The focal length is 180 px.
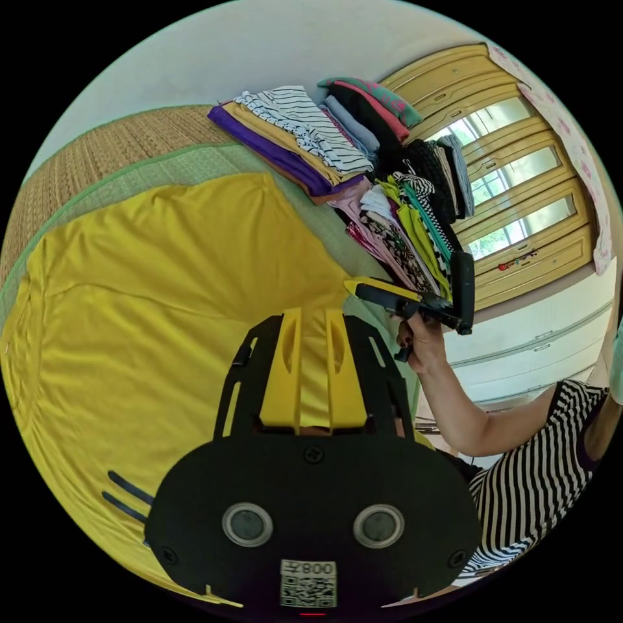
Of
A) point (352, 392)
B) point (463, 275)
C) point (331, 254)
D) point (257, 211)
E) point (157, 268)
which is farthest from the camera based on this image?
point (331, 254)

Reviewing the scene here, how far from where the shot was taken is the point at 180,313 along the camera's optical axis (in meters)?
0.160

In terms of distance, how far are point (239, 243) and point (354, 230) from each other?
260mm

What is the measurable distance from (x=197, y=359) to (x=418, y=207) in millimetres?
473

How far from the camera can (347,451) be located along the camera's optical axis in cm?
4.7

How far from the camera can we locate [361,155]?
32.5cm

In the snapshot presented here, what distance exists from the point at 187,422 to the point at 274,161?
417 mm

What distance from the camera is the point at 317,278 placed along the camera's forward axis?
0.287m

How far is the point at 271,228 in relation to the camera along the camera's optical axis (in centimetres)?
25.0

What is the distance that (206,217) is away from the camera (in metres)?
0.185

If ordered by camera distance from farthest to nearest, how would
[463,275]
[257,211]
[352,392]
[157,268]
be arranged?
1. [257,211]
2. [463,275]
3. [157,268]
4. [352,392]

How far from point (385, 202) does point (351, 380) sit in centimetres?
43.2

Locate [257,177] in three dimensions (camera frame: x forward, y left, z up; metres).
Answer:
(0.245, 0.099, 0.234)

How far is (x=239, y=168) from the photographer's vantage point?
228 millimetres

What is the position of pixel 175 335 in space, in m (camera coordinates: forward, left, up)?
(0.154, 0.144, -0.019)

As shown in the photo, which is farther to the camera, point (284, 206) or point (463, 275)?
point (284, 206)

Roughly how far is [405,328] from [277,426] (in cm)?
25.4

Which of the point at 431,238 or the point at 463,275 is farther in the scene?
the point at 431,238

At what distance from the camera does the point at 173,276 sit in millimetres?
157

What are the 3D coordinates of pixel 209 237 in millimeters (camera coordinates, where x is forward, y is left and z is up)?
(187, 130, 96)

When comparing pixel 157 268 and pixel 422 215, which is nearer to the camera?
pixel 157 268

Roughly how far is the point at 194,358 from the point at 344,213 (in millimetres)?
419

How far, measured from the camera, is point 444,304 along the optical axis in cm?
23.2
